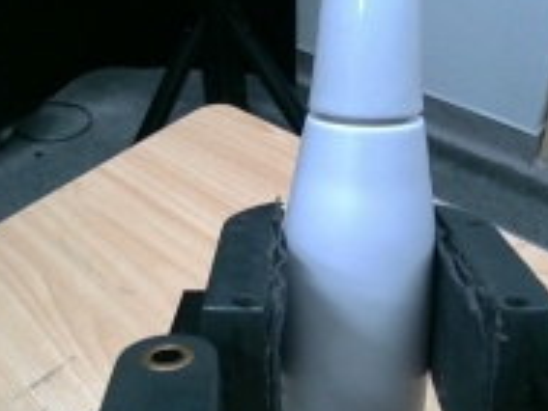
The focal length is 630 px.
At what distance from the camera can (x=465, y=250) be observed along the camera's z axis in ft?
0.283

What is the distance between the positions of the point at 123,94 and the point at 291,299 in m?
1.758

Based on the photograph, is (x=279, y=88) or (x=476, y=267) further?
(x=279, y=88)

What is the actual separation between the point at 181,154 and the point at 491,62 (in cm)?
106.2

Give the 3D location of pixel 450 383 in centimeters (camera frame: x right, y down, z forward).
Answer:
(2.5, 2.5, 8.6)

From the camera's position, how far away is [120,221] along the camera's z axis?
0.471 metres

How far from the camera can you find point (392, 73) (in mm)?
84

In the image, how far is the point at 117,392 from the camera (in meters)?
0.064

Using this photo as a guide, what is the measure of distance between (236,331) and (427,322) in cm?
3.4

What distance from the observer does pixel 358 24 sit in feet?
0.273

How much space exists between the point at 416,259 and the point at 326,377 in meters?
0.022

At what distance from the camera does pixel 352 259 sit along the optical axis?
0.087 meters

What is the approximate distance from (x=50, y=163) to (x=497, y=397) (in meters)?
1.587

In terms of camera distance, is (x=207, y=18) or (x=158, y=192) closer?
(x=158, y=192)

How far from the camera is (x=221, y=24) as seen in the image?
141.0 centimetres

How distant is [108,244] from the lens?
45.4 centimetres

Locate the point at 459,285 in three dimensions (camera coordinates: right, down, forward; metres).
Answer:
(0.025, 0.011, 0.082)

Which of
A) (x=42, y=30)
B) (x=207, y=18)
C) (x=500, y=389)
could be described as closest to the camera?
(x=500, y=389)

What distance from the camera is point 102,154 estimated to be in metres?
1.564

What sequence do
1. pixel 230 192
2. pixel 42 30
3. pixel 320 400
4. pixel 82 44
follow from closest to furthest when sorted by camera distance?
pixel 320 400, pixel 230 192, pixel 42 30, pixel 82 44

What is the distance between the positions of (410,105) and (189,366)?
0.045 m

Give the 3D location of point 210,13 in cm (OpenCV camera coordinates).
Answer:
(-13.6, -41.9, 138.2)

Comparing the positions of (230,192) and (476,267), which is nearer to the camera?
(476,267)
